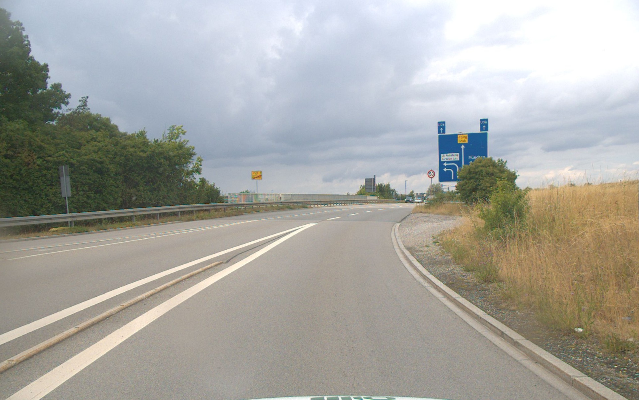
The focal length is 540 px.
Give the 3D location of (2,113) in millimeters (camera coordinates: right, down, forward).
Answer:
(-18451, -4535, 30731)

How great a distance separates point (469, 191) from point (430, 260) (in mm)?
20205

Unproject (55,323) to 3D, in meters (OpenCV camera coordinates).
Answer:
(-3.34, 1.50, 6.66)

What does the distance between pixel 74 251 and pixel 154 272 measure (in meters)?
5.59

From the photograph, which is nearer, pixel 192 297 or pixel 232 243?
pixel 192 297

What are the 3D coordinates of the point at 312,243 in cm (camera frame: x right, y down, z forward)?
(-39, 146, 1770)

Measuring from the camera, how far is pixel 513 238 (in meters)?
11.3

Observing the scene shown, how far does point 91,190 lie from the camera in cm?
3089

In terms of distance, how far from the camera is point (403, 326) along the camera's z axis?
6559 millimetres

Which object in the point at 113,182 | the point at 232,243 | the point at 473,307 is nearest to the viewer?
the point at 473,307

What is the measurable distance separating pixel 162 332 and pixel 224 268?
18.0 feet

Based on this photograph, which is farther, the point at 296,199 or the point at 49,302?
the point at 296,199

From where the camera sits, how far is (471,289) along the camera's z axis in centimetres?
879

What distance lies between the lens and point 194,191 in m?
39.0

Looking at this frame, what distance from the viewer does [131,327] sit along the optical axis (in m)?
6.30

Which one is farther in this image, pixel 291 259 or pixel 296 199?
pixel 296 199

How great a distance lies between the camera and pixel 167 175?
35.5m

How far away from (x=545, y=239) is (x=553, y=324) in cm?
571

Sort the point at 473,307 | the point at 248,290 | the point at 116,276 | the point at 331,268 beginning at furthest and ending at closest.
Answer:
the point at 331,268, the point at 116,276, the point at 248,290, the point at 473,307

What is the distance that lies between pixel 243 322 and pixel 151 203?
2995cm

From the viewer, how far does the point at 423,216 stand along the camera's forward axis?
31611 mm

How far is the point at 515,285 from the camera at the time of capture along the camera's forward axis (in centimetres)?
780

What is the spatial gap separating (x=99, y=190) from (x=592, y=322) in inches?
1172
